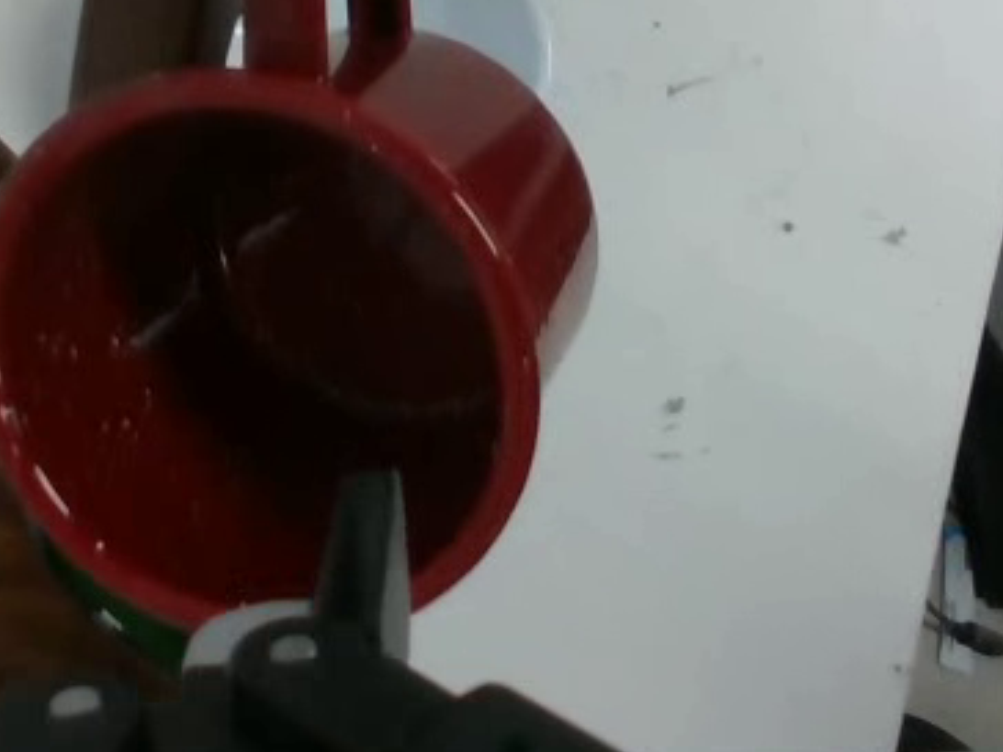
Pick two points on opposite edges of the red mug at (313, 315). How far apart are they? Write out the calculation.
Real size ~ 9.2 cm
Opposite edges: (84, 108), (516, 497)
Apparent size = sqrt((516 - 84)**2 + (497 - 108)**2) = 581 px
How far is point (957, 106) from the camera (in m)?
0.70
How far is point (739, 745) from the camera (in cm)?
53.3
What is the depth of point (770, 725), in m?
0.54
